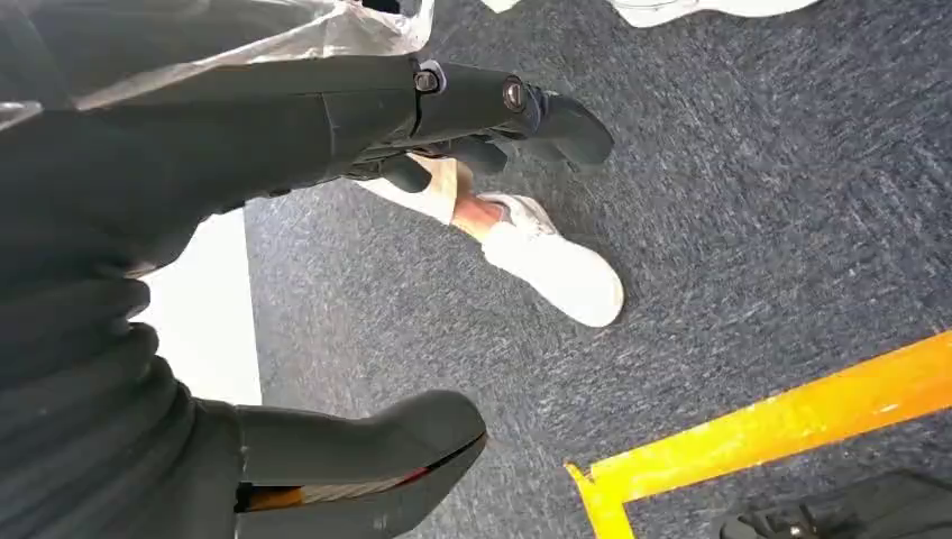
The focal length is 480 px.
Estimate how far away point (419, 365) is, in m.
0.994
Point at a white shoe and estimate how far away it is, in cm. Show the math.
Position in the image: (564, 268)
Opposite edges: (499, 222), (621, 305)
Apparent span = √((621 − 499)² + (305 − 222)²) = 148 px
Actual span ≈ 20.8 cm
Depth = focal length × actual span / apparent span = 480 × 20.8 / 148 = 67.5 cm
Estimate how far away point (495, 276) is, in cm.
86.2
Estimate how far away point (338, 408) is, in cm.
119.3
